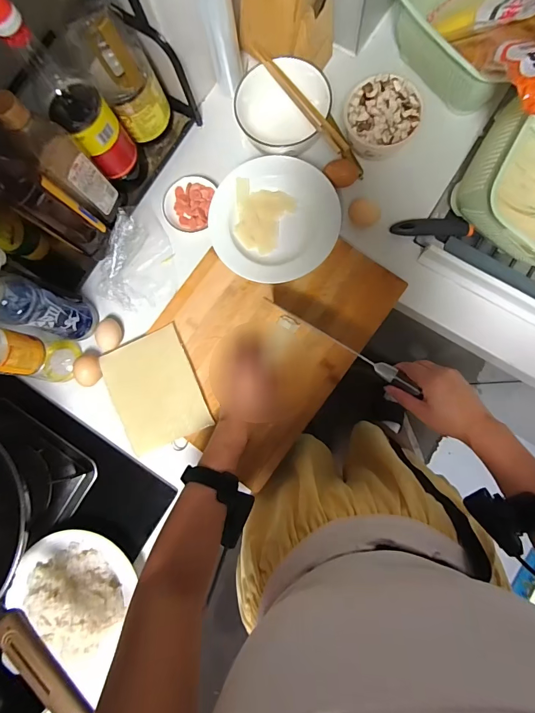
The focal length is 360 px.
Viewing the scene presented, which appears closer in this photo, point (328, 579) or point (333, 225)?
point (328, 579)

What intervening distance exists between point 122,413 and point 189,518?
25.8cm

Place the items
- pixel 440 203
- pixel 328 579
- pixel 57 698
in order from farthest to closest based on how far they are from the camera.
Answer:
pixel 440 203 > pixel 57 698 > pixel 328 579

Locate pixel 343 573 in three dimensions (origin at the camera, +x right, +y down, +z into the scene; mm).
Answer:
(70, 198, 333)

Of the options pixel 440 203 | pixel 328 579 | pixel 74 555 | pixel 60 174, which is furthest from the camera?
pixel 440 203

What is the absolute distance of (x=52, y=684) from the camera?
41.6 centimetres

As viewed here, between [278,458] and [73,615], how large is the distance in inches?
14.44

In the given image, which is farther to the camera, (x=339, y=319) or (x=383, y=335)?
(x=383, y=335)

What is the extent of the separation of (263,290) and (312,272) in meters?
0.085

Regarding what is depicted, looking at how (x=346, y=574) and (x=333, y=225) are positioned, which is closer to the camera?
(x=346, y=574)

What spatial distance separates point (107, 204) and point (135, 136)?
0.405ft

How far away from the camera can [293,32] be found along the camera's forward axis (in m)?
0.563

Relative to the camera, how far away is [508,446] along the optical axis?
1.328ft

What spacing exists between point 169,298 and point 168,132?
0.296m

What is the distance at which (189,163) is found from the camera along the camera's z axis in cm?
67.9

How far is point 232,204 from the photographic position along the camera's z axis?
1.950ft

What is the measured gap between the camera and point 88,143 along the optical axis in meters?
0.520

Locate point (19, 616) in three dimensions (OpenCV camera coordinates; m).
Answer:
(-0.303, 0.318, 0.446)

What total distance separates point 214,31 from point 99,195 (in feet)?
0.983

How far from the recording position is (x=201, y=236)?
2.068ft

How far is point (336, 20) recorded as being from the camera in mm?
629

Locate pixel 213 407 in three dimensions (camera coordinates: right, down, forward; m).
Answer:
(-0.087, 0.083, 0.590)

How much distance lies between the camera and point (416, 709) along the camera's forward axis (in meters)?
0.192
